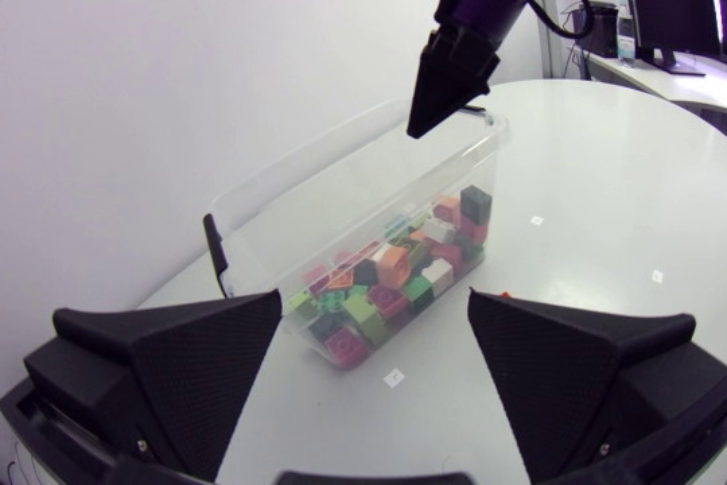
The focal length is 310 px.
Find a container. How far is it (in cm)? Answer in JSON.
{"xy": [352, 228], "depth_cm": 19.7}
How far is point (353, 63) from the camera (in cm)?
63.7
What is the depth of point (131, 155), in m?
0.416
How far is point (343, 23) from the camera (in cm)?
57.9
